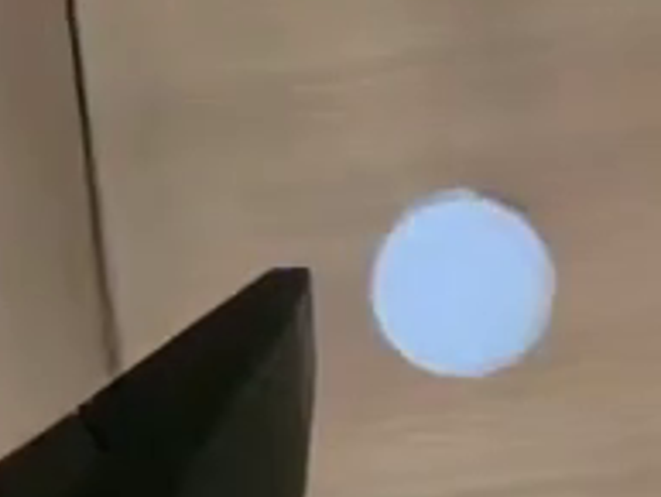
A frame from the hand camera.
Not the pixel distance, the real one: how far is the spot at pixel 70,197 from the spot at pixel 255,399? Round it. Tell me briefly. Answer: Approximately 0.21 m.
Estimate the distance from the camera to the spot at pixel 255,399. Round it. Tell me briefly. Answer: Roughly 0.08 m from the viewpoint.
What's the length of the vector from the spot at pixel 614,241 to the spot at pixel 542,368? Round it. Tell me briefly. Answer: Somewhere around 0.03 m.
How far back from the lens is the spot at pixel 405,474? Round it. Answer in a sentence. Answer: That's 0.23 m.
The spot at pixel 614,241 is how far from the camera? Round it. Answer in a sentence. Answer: I'd estimate 0.22 m.
